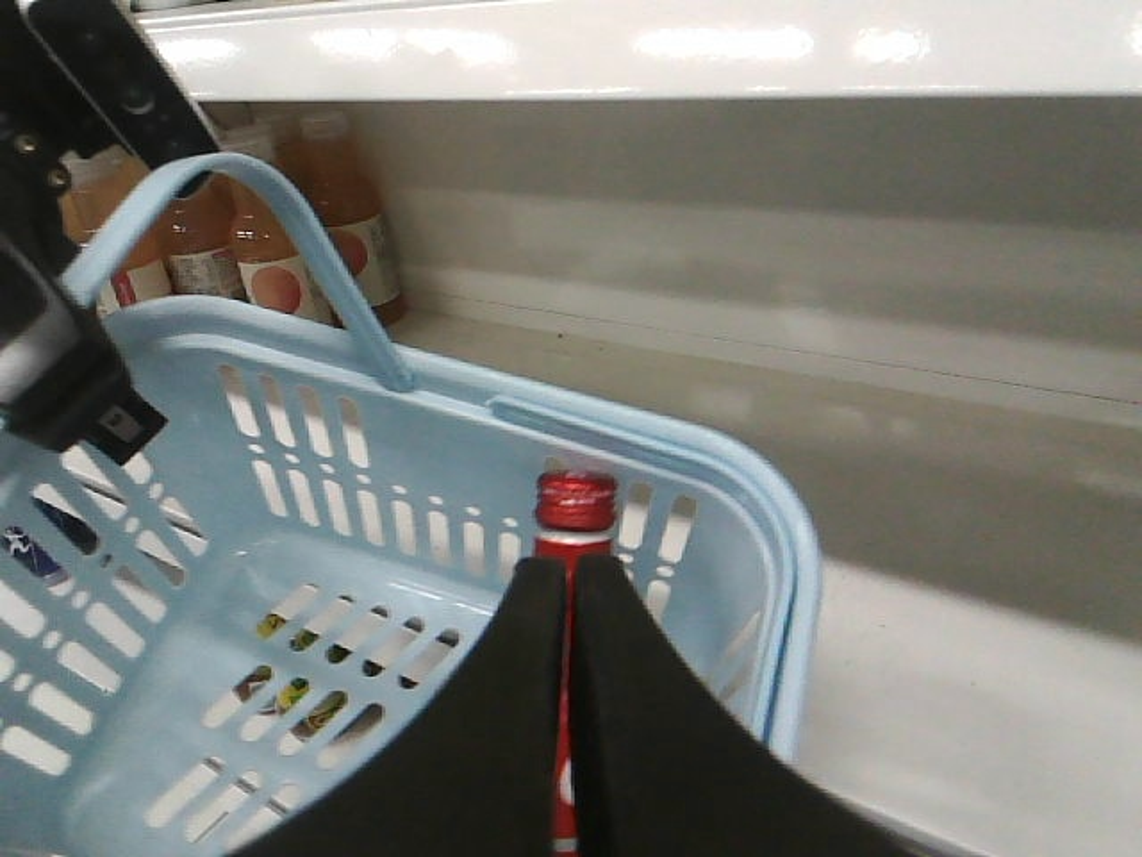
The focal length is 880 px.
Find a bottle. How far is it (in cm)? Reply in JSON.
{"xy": [343, 195], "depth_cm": 78.4}
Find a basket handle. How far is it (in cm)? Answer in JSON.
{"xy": [140, 209], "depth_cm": 21.4}
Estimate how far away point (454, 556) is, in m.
0.41
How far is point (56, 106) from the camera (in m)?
0.27
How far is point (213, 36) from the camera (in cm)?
34.1
